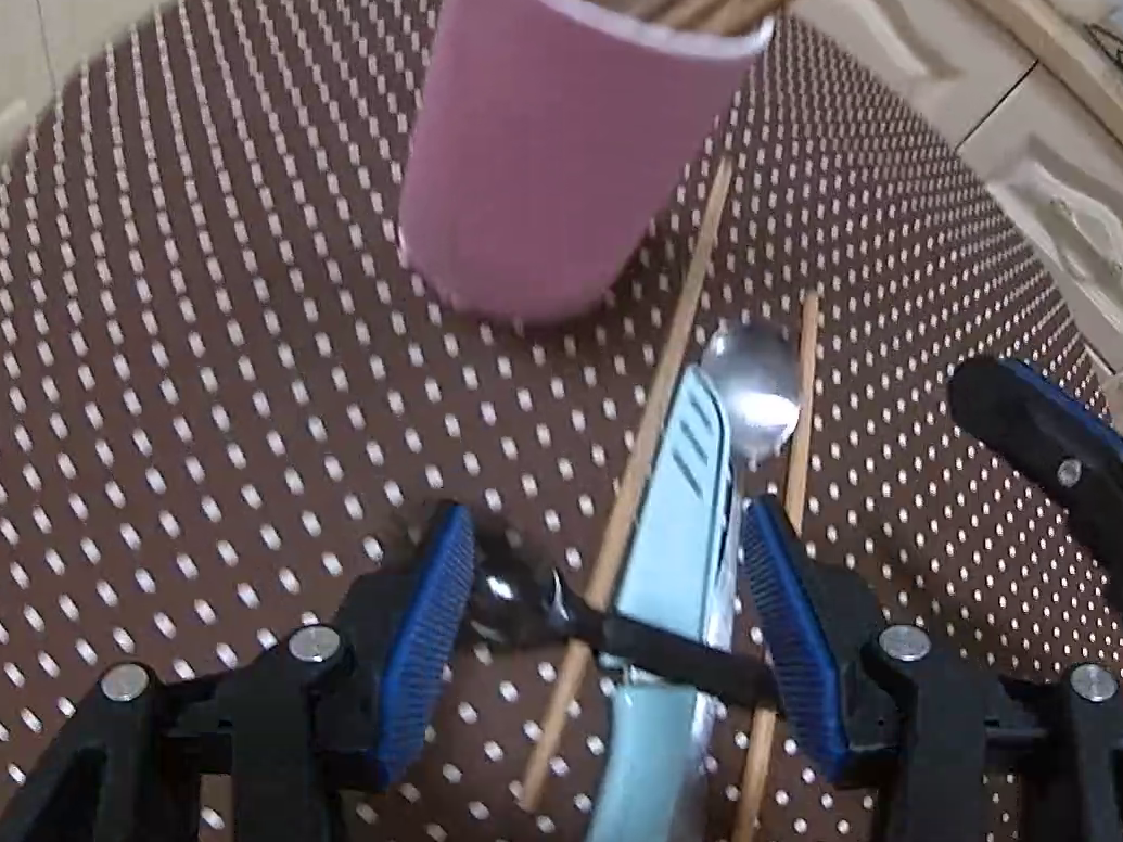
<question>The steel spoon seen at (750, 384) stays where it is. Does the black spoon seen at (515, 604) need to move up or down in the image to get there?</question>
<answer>up</answer>
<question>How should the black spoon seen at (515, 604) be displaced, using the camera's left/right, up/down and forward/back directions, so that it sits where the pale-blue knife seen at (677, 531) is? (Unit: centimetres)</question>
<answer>4.3 to the right / 1.3 up / 2.4 forward</answer>
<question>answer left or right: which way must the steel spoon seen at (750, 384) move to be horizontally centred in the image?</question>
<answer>left</answer>
